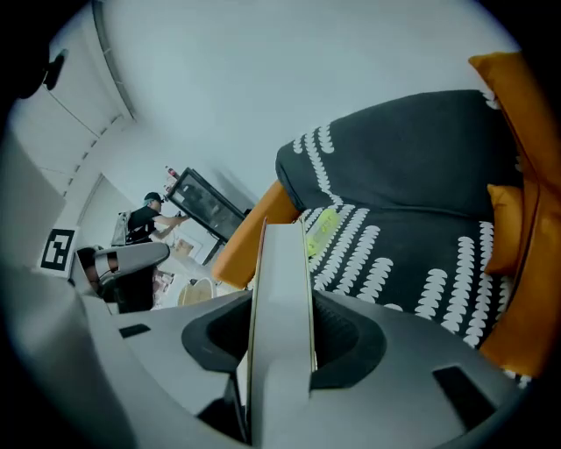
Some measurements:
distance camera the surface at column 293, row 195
0.638 m.
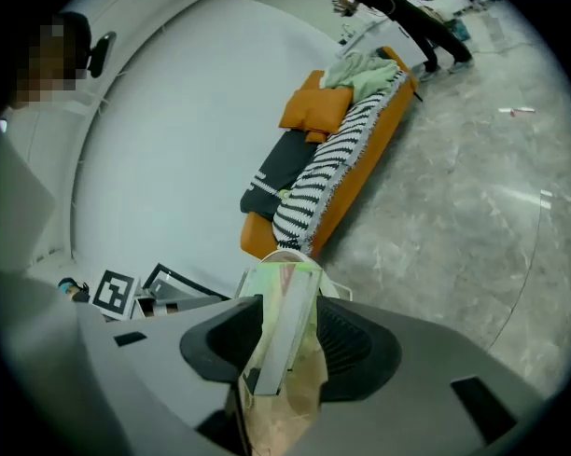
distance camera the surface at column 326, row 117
0.749 m.
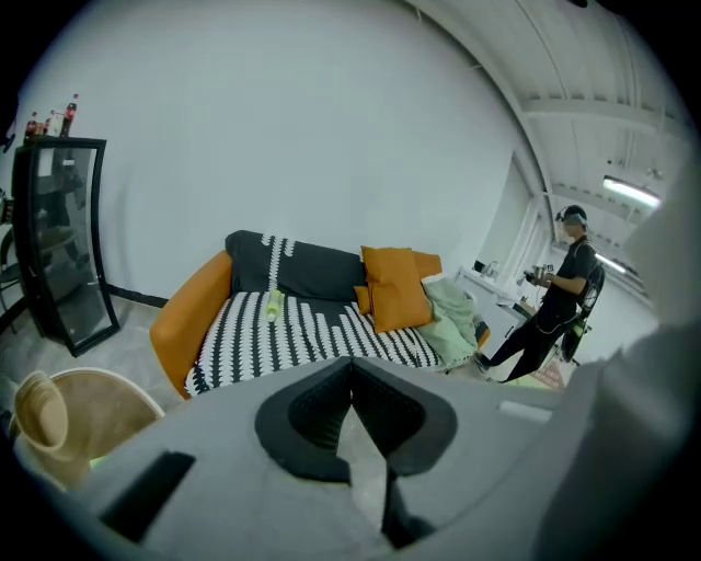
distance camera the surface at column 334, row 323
0.785 m.
